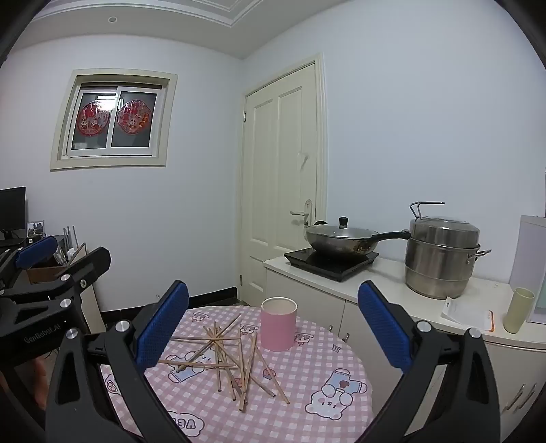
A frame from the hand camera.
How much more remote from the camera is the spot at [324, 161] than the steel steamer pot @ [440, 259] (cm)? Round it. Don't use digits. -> Seventy-three centimetres.
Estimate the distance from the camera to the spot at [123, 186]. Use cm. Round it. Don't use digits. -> One hundred thirty-one centimetres.
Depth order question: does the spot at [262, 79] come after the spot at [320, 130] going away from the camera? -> Yes.
